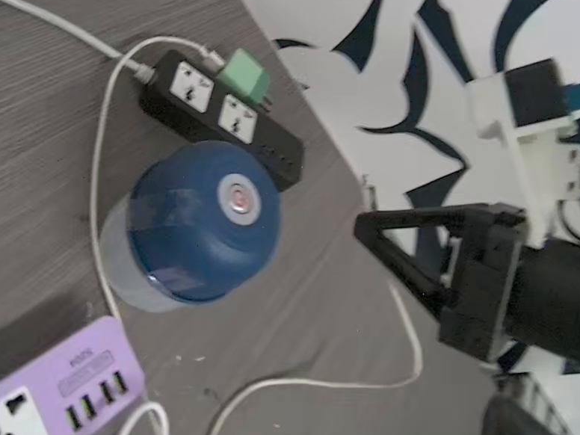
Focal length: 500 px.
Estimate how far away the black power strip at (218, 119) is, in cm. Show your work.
Actual size ≈ 15.9 cm
Edge pixels: (155, 77), (300, 174)
Size in pixels = sqrt((300 - 155)^2 + (174 - 77)^2) = 174 px
Depth = focal length * actual size / size in pixels = 500 * 15.9 / 174 = 45.7 cm
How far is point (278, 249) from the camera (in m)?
0.459
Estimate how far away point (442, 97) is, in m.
0.545
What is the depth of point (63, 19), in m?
0.412
